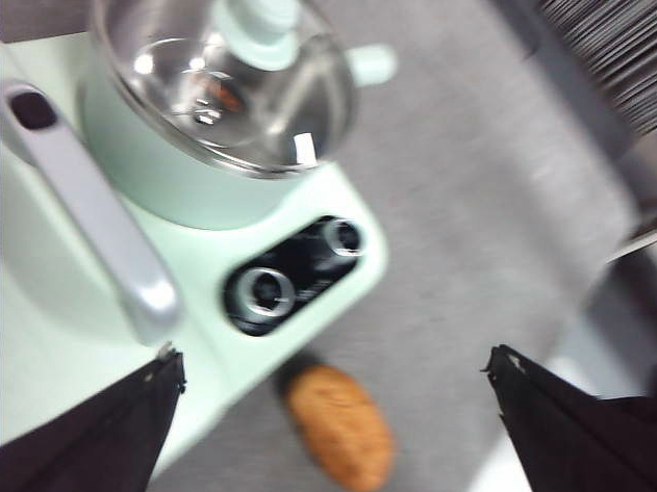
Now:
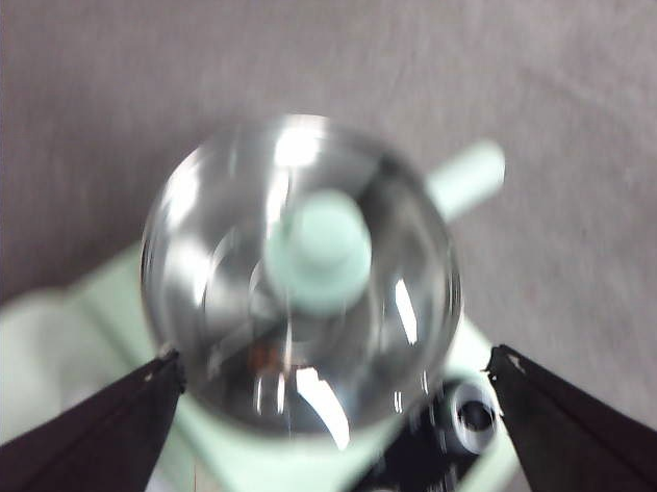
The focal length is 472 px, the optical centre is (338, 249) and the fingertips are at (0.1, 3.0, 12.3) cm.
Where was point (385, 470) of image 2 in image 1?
[272, 259]
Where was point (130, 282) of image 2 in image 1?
[49, 54]
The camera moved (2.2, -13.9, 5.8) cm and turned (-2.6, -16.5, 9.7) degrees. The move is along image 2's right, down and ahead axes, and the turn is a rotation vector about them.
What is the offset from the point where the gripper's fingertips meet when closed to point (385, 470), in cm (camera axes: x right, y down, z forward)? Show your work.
In image 1: (272, 259)
Lens distortion: small
Corrected for the turn = (272, 259) rotated by (2.6, 16.5, -9.7) degrees = (409, 237)
Disparity in y = 237 - 470 = -233 px
Pixels from centre = 237 - 249 = -12 px
Depth = (focal length × move down - pixels from centre × move ahead) / disparity = (472 × (-13.9) - (-12) × 5.8) / (-233) = (-6560.8 - (-69.6)) / (-233) = -6491.2 / (-233) = 27.9 cm
Right of the camera = (x - centre x) × depth / focal length = (385 - 338) × 27.9 / 472 = 2.8 cm
Down from the camera = (y - centre y) × depth / focal length = (470 - 249) × 27.9 / 472 = 13.1 cm
From the fingertips = (right, down, depth) - fingertips = (2.8, 13.1, 27.9) - (0.1, 3.0, 12.3) = (2.7, 10.1, 15.6) cm
Between the fingers? no
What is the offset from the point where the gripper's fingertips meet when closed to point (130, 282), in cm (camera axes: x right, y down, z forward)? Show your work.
In image 1: (49, 54)
Lens distortion: small
Corrected for the turn = (49, 54) rotated by (2.6, 16.5, -9.7) degrees = (182, 90)
Disparity in y = 90 - 282 = -192 px
Pixels from centre = 90 - 249 = -159 px
Depth = (focal length × move down - pixels from centre × move ahead) / disparity = (472 × (-13.9) - (-159) × 5.8) / (-192) = (-6560.8 - (-922.2)) / (-192) = -5638.6 / (-192) = 29.4 cm
Right of the camera ≈ -12.8 cm
Down from the camera ≈ 2.1 cm
From the fingertips = (right, down, depth) - fingertips = (-12.8, 2.1, 29.4) - (0.1, 3.0, 12.3) = (-12.9, -0.9, 17.1) cm
Between the fingers? no
